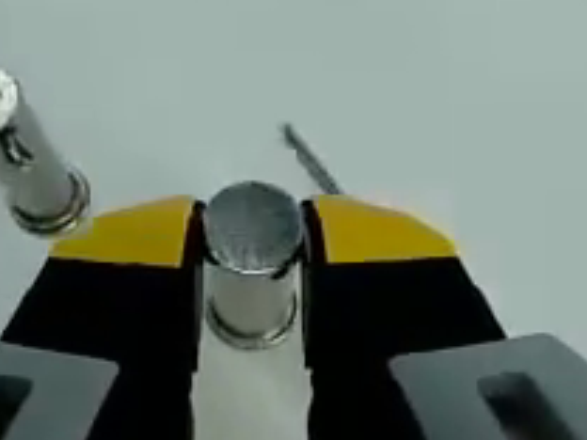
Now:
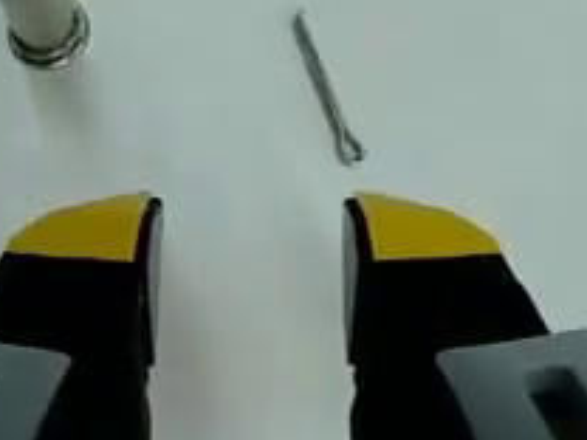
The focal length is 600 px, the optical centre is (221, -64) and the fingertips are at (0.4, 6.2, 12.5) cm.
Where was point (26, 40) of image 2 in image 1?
[31, 212]
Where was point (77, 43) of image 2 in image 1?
[82, 205]
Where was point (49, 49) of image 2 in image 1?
[55, 216]
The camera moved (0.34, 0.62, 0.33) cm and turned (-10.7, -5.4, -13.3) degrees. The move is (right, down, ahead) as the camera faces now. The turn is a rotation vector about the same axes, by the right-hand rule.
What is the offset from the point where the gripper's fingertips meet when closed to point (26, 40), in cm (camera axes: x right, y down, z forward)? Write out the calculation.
In image 1: (31, 212)
Lens distortion: too large to triangulate
Depth ≈ 16.8 cm
Right of the camera ≈ -5.7 cm
Down from the camera ≈ 3.1 cm
From the fingertips = (right, down, depth) − fingertips = (-5.7, 3.1, 16.8) − (0.4, 6.2, 12.5) = (-6.1, -3.1, 4.3) cm
Between the fingers? no
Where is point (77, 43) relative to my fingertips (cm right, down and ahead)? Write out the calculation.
In image 1: (82, 205)
Lens distortion: too large to triangulate
Depth ≈ 17.7 cm
Right of the camera ≈ -4.4 cm
Down from the camera ≈ 3.3 cm
From the fingertips = (right, down, depth) − fingertips = (-4.4, 3.3, 17.7) − (0.4, 6.2, 12.5) = (-4.8, -2.9, 5.2) cm
Between the fingers? no
